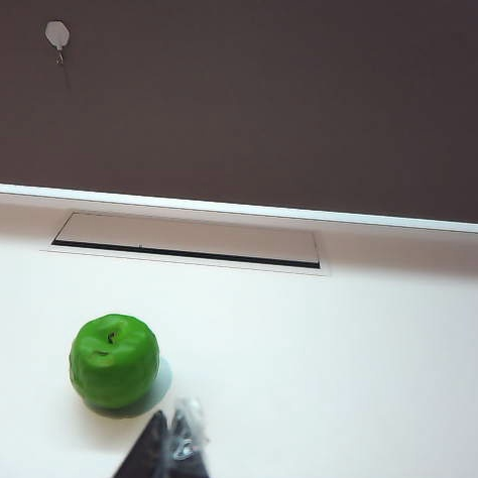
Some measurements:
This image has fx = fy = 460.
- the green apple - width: 7.7 centimeters
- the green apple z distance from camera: 38.0 centimeters
